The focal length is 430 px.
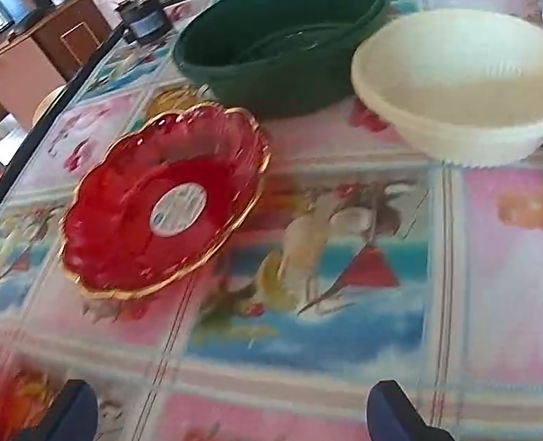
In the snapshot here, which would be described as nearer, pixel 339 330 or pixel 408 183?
pixel 339 330

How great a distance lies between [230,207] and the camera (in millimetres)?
272

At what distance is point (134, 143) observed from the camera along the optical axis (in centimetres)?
32.6

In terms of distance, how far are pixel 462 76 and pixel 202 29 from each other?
22.0 centimetres

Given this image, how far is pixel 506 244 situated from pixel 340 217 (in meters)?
0.094

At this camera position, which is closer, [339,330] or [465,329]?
[465,329]

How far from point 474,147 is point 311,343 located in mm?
130

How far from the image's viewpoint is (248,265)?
9.72 inches

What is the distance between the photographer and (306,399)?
0.611 feet

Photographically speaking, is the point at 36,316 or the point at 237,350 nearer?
the point at 237,350

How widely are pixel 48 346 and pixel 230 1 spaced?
13.00 inches

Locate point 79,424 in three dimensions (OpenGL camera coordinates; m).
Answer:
(-0.047, -0.050, -0.090)

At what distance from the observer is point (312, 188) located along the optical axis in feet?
0.873

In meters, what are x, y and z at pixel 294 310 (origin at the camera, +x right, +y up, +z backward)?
(0.012, -0.045, -0.218)

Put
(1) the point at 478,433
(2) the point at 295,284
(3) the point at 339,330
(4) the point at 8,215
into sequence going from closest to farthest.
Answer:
1. (1) the point at 478,433
2. (3) the point at 339,330
3. (2) the point at 295,284
4. (4) the point at 8,215

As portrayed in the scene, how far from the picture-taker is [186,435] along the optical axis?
0.627ft

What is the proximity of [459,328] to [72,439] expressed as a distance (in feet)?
0.547

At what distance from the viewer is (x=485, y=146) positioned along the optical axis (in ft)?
0.654

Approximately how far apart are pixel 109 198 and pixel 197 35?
162 millimetres

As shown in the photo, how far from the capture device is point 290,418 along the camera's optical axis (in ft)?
0.599

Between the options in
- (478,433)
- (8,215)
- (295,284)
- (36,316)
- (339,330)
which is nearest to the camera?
(478,433)

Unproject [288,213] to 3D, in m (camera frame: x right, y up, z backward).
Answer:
(0.010, 0.004, -0.261)

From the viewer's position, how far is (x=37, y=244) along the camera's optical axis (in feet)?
1.107
